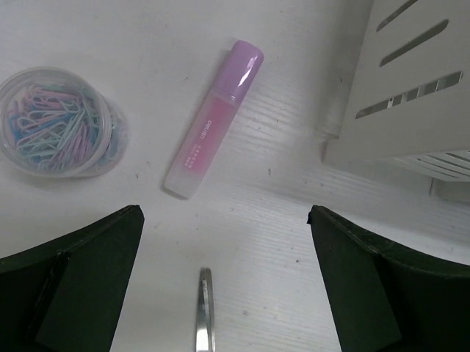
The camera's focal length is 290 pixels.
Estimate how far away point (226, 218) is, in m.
0.216
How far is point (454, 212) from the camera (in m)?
0.242
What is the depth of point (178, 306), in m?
0.211
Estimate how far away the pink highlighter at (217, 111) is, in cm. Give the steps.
Physical size ≈ 11.7 cm
Opposite edges: (176, 193), (251, 45)
Size in pixels = sqrt((251 - 176)^2 + (193 - 45)^2) = 166 px
Distance = focal length * physical size / size in pixels = 290 * 11.7 / 166 = 20.4 cm
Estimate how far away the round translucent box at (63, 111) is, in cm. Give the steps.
Physical size ≈ 5.8 cm
Opposite edges: (63, 70), (63, 177)
Size in pixels = 177 - 70 = 107 px
Distance = focal length * physical size / size in pixels = 290 * 5.8 / 107 = 15.7 cm
